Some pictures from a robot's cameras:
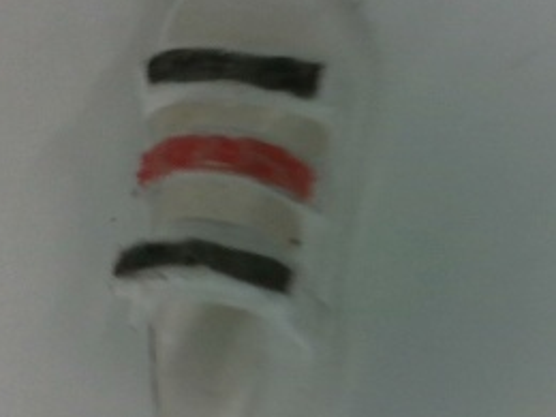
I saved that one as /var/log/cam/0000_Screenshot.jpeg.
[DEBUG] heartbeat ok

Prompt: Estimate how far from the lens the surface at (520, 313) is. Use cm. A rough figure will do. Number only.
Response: 24

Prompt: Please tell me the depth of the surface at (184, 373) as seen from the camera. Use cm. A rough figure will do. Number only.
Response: 22

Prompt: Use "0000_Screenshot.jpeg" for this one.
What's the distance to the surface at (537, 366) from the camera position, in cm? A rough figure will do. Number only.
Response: 24

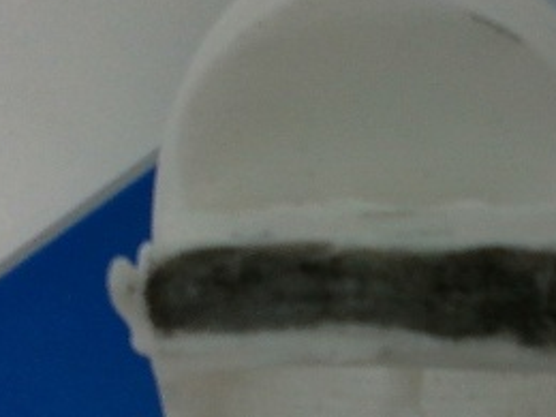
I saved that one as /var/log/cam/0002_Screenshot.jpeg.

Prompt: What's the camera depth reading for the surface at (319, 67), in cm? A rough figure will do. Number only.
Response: 9

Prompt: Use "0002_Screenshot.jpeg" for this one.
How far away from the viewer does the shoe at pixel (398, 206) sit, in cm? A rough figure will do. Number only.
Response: 9

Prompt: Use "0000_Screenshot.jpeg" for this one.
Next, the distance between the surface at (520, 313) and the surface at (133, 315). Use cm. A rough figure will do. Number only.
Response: 9

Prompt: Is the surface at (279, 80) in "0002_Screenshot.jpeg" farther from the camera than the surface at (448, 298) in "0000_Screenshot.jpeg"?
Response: No

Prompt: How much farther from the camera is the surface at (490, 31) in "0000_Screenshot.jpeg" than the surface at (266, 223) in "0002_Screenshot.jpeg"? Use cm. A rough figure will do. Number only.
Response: 15

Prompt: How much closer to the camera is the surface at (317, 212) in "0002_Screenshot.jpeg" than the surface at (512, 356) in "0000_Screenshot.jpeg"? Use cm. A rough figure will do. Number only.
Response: 15

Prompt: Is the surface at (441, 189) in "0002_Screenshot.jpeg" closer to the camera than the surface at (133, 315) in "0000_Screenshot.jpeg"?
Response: Yes

